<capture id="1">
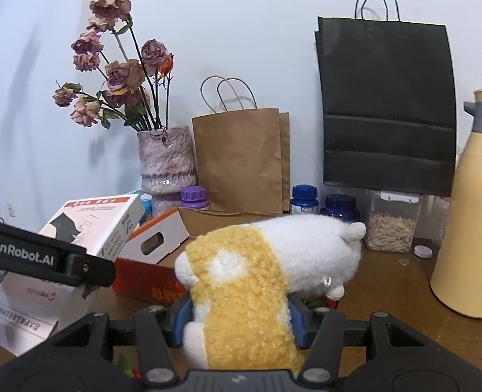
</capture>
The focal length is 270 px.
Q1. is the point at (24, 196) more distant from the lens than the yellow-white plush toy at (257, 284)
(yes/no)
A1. yes

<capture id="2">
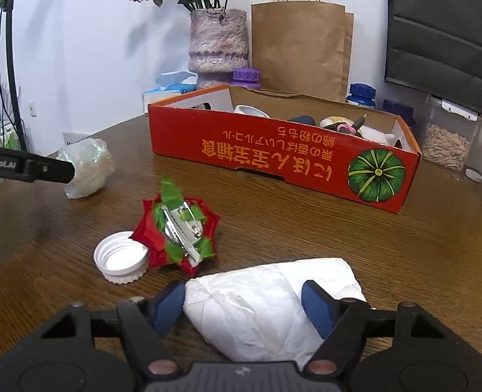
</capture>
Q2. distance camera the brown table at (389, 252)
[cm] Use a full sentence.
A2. The estimated depth of the brown table at (389, 252) from the camera is 20.2 centimeters.

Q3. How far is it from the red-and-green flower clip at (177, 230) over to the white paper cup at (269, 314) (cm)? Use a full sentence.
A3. The distance from the red-and-green flower clip at (177, 230) to the white paper cup at (269, 314) is 8.1 centimeters.

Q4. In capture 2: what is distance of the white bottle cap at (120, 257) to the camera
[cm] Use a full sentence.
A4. The range from the camera to the white bottle cap at (120, 257) is 16.7 centimeters.

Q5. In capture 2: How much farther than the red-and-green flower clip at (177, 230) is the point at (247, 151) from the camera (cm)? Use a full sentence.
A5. The front-to-back separation from the red-and-green flower clip at (177, 230) back to the point at (247, 151) is 13.3 centimeters.

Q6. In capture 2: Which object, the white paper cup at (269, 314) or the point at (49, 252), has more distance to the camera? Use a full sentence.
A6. Ranking the white paper cup at (269, 314) and the point at (49, 252) by depth, the farther comes out as the point at (49, 252).

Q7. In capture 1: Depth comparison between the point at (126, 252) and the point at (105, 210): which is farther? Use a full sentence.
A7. Depth comparison of the point at (126, 252) and the point at (105, 210): the farther is the point at (126, 252).

